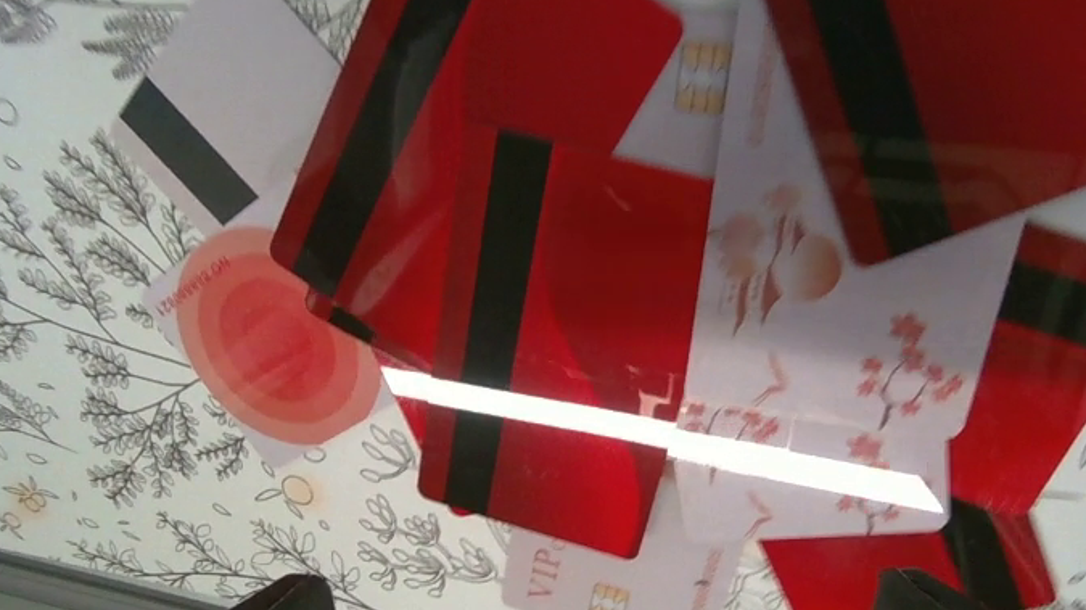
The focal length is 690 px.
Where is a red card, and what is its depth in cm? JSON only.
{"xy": [983, 84], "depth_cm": 11.4}
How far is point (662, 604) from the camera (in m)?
0.170
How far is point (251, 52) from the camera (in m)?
0.140
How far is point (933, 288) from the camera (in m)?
0.126
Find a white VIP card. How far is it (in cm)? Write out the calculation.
Pixel: (221, 110)
Edge pixels: (160, 55), (305, 150)
Apparent span = √((305 − 160)² + (150 − 55)²) = 173 px
True span ≈ 3.7 cm
Distance from the camera = focal length × true span ÷ apparent span = 690 × 3.7 ÷ 173 = 14.8 cm
